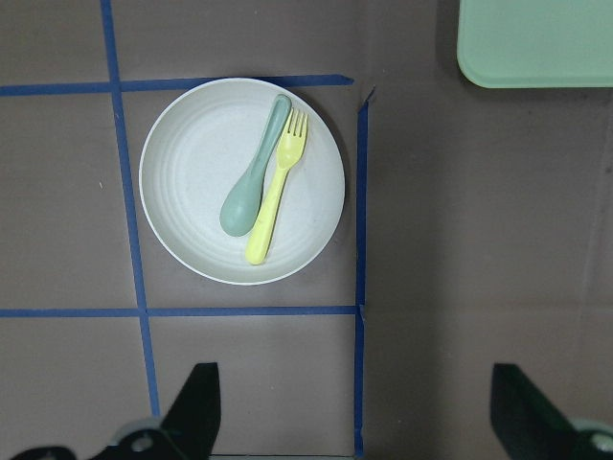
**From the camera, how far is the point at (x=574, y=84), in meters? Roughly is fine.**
Approximately 0.42 m.

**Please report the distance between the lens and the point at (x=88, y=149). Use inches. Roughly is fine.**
Approximately 18 in.

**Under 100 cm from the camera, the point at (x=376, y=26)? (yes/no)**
Yes.

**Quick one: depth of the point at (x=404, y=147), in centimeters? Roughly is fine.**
Approximately 45 cm.

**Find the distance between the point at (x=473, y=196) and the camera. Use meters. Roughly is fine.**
Approximately 0.46 m.

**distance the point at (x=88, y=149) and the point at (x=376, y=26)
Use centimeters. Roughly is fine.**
Approximately 31 cm.

